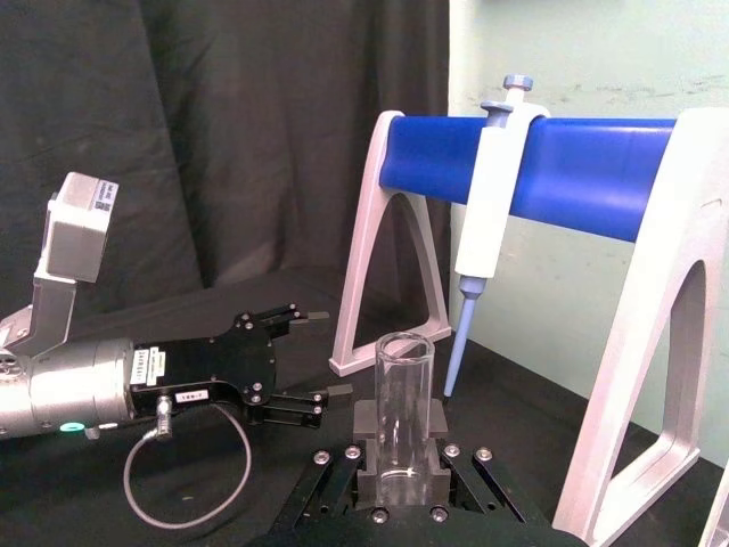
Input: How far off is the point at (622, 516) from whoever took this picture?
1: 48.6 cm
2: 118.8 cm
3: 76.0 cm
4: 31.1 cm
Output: 4
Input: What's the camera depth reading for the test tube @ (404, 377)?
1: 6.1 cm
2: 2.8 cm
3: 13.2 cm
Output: 3
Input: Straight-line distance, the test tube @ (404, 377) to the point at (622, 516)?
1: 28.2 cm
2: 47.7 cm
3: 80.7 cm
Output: 1
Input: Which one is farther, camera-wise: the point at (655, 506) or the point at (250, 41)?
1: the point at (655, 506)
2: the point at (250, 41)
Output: 2
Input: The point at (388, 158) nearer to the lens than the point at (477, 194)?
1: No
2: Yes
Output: 1
